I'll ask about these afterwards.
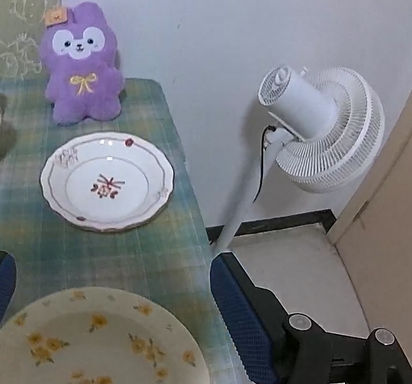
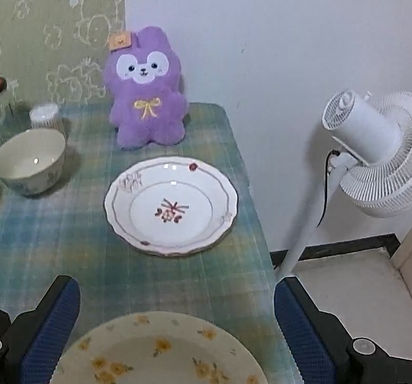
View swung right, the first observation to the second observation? no
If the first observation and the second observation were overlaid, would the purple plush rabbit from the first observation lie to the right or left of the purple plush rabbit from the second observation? left
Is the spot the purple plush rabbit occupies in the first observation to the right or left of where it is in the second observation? left
